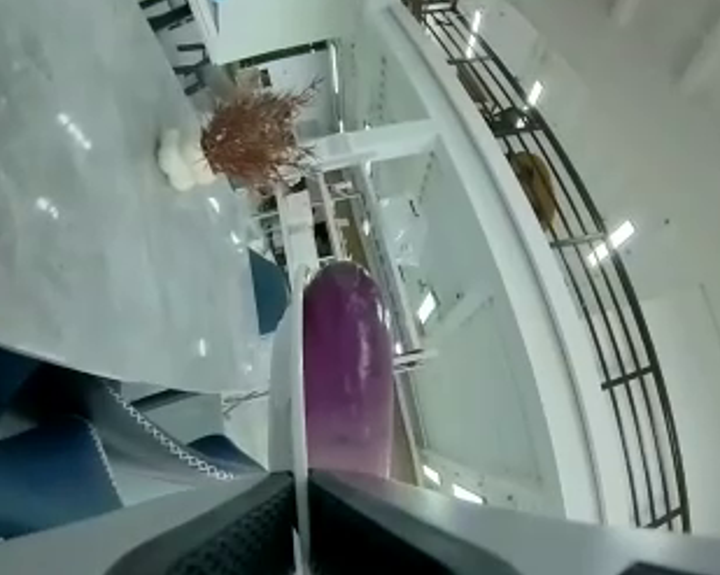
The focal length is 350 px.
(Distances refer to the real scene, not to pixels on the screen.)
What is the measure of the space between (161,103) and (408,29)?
4.652m

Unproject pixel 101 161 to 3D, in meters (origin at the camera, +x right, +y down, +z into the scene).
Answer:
(-0.307, -0.159, 0.345)

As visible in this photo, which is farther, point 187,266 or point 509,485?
point 509,485

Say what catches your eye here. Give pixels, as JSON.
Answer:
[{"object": "eggplant", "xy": [346, 361]}, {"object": "plate", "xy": [292, 387]}]

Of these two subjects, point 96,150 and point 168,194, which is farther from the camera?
point 168,194

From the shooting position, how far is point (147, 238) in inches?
17.31

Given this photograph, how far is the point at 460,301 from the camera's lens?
4.143 m

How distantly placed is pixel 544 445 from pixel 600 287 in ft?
5.494

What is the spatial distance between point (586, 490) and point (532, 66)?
6877 millimetres

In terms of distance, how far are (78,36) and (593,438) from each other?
10.937 feet

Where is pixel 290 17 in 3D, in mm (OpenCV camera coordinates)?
(-991, -4524, 5007)

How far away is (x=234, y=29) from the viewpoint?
15.967ft

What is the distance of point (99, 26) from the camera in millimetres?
353

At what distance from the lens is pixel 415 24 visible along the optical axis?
13.412 ft

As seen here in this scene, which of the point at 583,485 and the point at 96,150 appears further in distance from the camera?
the point at 583,485

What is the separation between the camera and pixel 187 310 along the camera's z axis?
53.9 centimetres

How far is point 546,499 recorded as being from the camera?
8.860ft

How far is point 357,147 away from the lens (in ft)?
10.937
